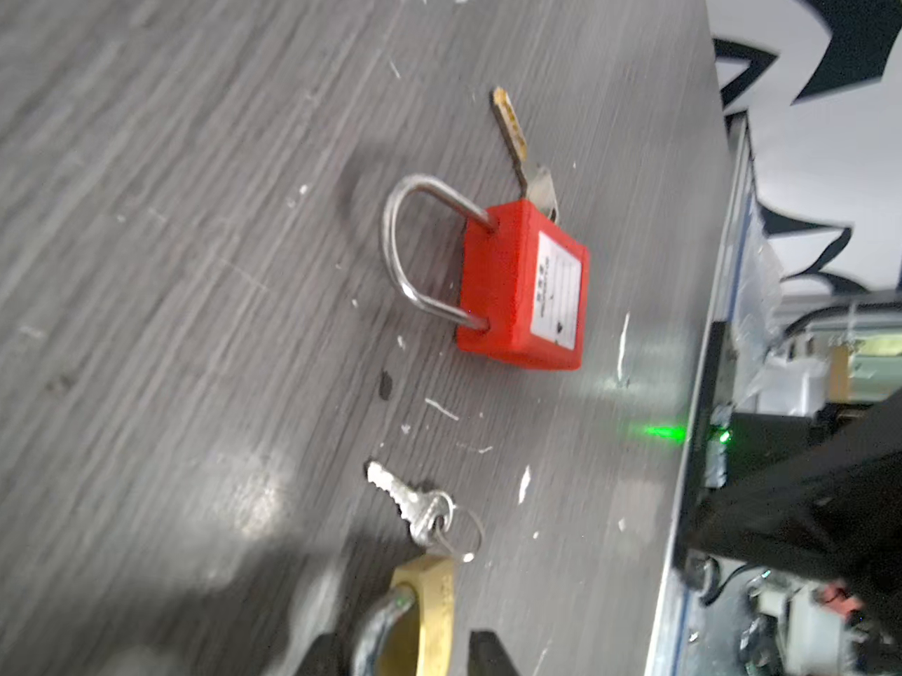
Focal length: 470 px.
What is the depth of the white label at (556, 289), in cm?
13.9
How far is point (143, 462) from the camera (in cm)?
7.8
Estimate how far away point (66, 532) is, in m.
0.071
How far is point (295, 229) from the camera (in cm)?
9.8
